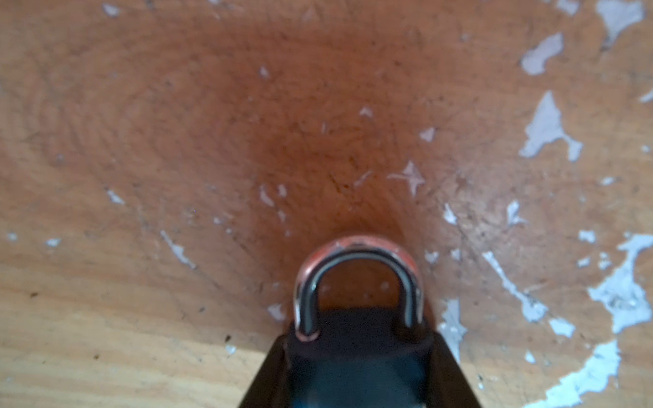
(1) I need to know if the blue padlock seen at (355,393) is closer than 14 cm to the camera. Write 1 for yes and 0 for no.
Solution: 1
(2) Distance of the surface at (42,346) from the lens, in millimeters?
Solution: 111 mm.
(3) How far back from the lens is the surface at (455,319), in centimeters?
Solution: 9.5 cm.
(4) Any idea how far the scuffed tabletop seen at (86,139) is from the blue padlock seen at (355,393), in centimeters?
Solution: 8.6 cm.
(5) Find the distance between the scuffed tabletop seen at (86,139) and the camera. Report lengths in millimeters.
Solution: 78 mm.
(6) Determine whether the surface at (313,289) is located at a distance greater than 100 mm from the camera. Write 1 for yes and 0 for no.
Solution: 0
